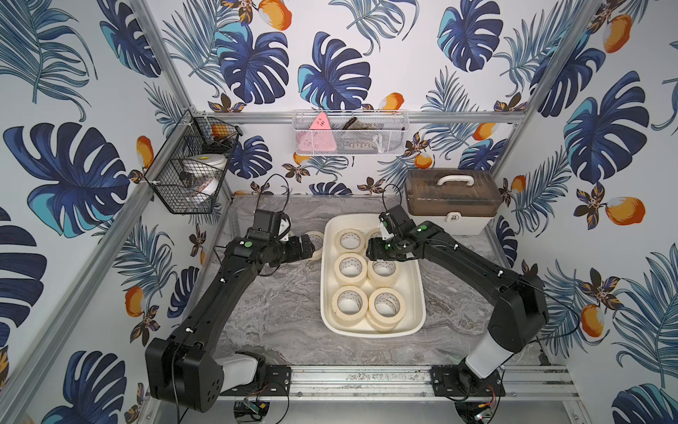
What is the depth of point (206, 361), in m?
0.403
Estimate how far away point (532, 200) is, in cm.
93.6
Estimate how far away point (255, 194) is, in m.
1.274
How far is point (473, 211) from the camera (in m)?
0.980
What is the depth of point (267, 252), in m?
0.581
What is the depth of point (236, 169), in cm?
115.6
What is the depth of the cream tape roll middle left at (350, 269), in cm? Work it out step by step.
Actual size ≈ 12.2 cm
Edges: (350, 252), (350, 286)
Size in pixels = 286 - 252 = 34 px
Focal length ≈ 260 px
Distance = focal length × actual size / size in pixels = 260 × 12.2 / 34 = 93.3 cm
